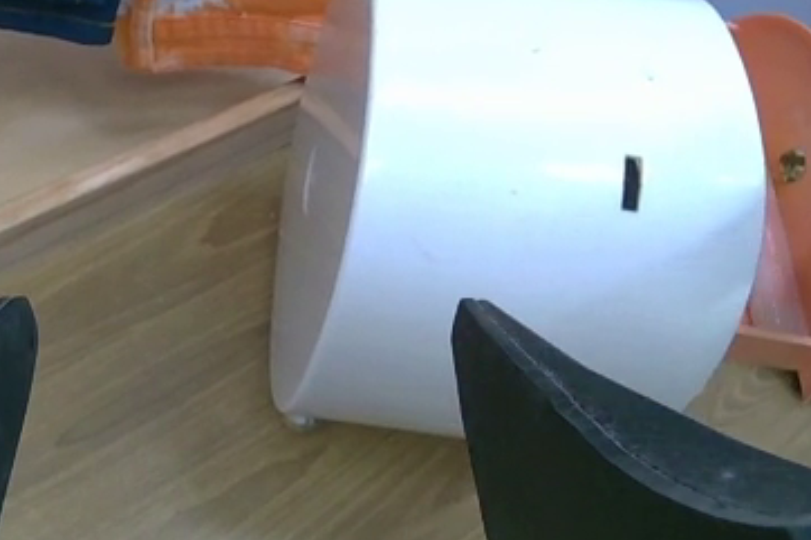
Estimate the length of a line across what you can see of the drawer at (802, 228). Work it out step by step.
Physical size ≈ 17.2 cm
Endpoints: (802, 397), (804, 28)
Apparent size = sqrt((804 - 802)^2 + (397 - 28)^2) = 369 px
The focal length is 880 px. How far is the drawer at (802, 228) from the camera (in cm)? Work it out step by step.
Depth = focal length * physical size / apparent size = 880 * 17.2 / 369 = 41.0 cm
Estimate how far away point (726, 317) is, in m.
0.350
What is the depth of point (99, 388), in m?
0.504
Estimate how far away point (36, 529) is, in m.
0.456
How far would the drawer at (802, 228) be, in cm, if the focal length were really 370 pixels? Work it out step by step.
Depth = focal length * physical size / apparent size = 370 * 17.2 / 369 = 17.2 cm
